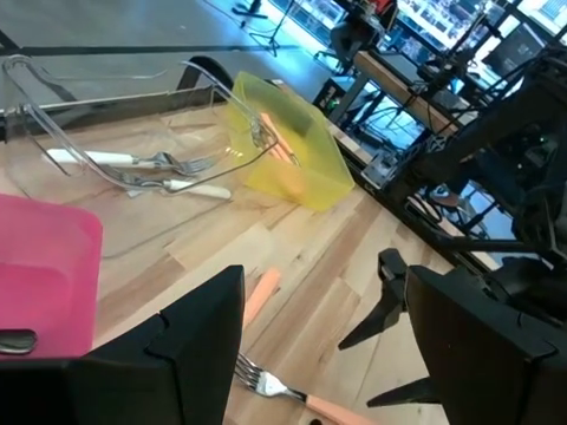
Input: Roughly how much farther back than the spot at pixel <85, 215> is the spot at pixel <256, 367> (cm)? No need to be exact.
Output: 6 cm
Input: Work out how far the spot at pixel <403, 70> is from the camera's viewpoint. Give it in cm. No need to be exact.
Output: 218 cm
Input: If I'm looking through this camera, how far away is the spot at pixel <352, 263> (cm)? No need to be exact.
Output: 57 cm
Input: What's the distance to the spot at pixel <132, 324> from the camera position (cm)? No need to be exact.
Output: 33 cm
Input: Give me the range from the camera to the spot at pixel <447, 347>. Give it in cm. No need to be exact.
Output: 8 cm
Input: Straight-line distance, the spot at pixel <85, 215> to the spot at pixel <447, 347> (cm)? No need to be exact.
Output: 29 cm
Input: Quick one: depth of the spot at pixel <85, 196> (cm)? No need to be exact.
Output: 39 cm
